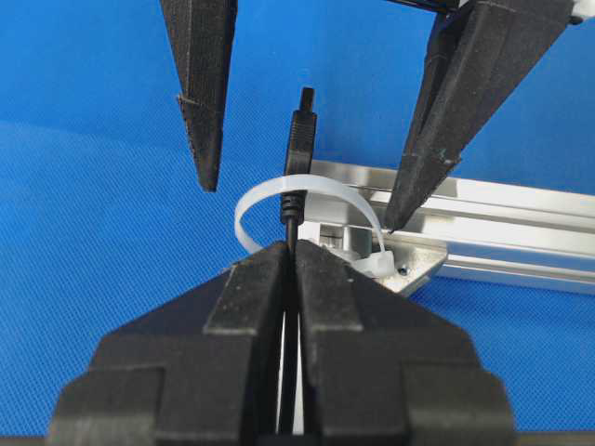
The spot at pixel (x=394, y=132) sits 276 mm from the camera.
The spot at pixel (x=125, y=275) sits 225 mm from the camera.
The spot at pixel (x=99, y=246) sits 230 mm from the camera.
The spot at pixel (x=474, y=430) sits 77 mm from the camera.
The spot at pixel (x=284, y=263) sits 142 mm from the camera.
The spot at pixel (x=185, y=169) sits 253 mm from the camera.
